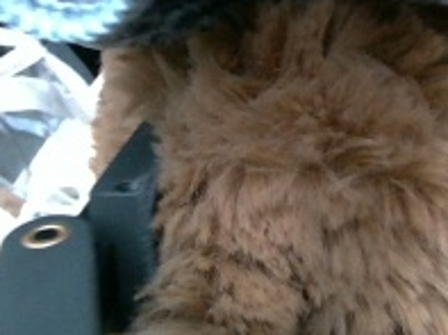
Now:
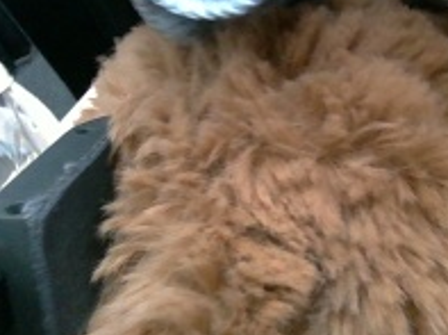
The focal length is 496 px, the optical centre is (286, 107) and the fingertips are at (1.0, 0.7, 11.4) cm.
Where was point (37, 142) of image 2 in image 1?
[70, 107]
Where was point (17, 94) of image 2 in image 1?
[50, 63]
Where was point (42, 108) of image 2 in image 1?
[74, 75]
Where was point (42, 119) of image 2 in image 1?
[74, 85]
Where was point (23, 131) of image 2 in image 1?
[58, 98]
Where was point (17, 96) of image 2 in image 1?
[50, 65]
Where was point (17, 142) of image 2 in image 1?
[51, 109]
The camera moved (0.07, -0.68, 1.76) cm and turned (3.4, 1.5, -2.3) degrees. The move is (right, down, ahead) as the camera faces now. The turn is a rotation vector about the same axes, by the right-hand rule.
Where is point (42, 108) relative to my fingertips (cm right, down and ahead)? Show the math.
In image 1: (74, 75)
Lens distortion: small
Corrected for the turn = (74, 75) rotated by (-3.4, -1.5, 2.3) degrees = (60, 95)
Parallax in x = 60 − 42 = 18 px
Pixels from centre = 60 − 286 = -226 px
Depth = (focal length × move right − pixels from centre × move ahead) / parallax = (496 × 0.07 − (-226) × 1.76) / 18 = (34.72 − (-397.76)) / 18 = 432.48 / 18 = 24.0 cm
Right of the camera ≈ -12.0 cm
Down from the camera ≈ 0.0 cm
Offset = (right, down, depth) − fingertips = (-12.0, 0.0, 24.0) − (1.0, 0.7, 11.4) = (-13.0, -0.7, 12.6) cm
Would closing now pinch that exact spot? no
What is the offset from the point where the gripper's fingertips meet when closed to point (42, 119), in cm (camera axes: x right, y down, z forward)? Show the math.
In image 1: (74, 85)
Lens distortion: small
Corrected for the turn = (74, 85) rotated by (-3.4, -1.5, 2.3) degrees = (59, 106)
Parallax in x = 59 − 42 = 17 px
Pixels from centre = 59 − 286 = -227 px
Depth = (focal length × move right − pixels from centre × move ahead) / parallax = (496 × 0.07 − (-227) × 1.76) / 17 = (34.72 − (-399.52)) / 17 = 434.24 / 17 = 25.5 cm
Right of the camera = (x − centre x) × depth / focal length = (42 − 286) × 25.5 / 496 = -12.5 cm
Down from the camera = (y − centre y) × depth / focal length = (119 − 107) × 25.5 / 496 = 0.6 cm
Offset = (right, down, depth) − fingertips = (-12.5, 0.6, 25.5) − (1.0, 0.7, 11.4) = (-13.5, -0.1, 14.1) cm
Would closing now pinch that exact spot? no
